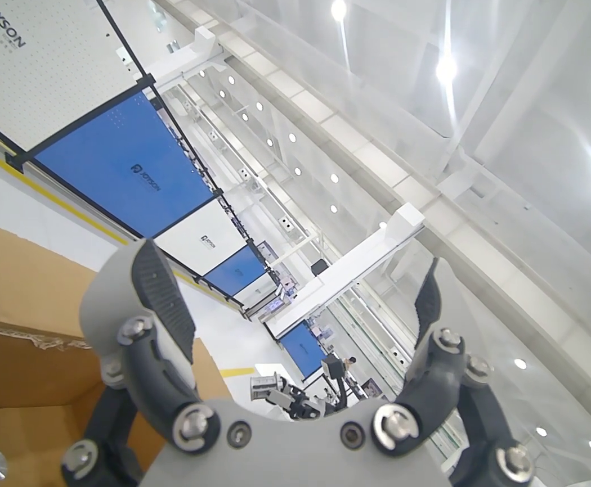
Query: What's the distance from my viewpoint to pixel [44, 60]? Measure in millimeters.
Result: 1563 millimeters.
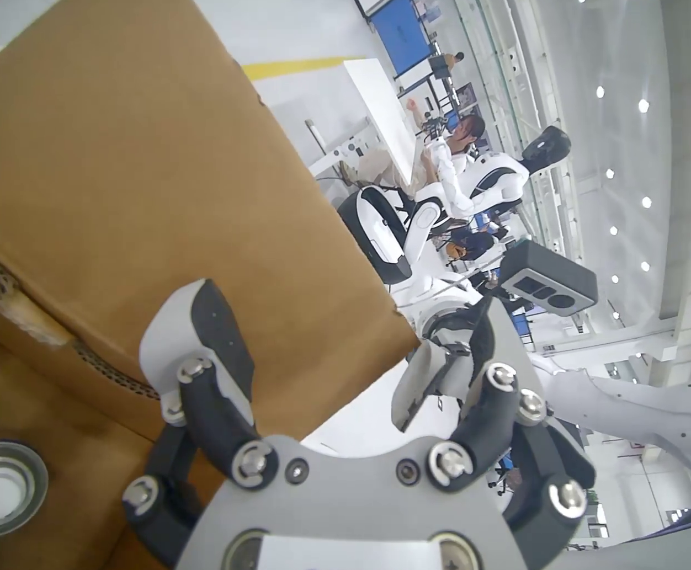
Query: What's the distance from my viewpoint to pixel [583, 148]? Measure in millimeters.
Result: 5129 millimeters.
